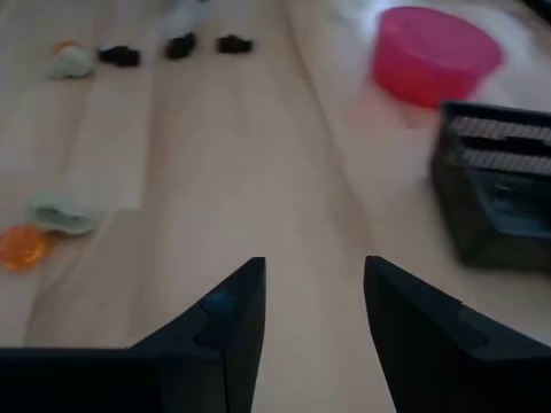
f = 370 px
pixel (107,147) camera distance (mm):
255
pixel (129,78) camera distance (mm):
308
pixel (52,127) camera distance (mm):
260
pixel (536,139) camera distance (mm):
268
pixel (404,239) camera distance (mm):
239
